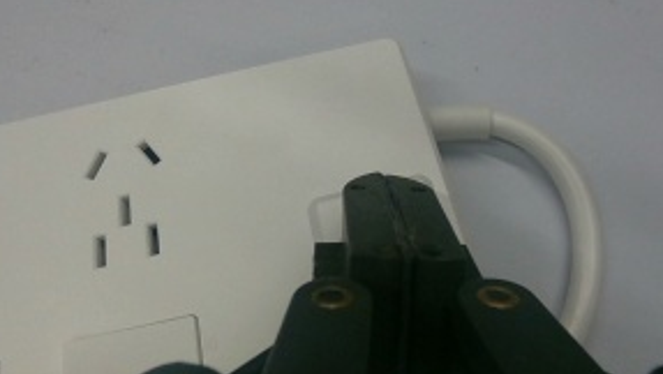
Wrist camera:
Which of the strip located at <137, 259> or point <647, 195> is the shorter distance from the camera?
The strip located at <137, 259>
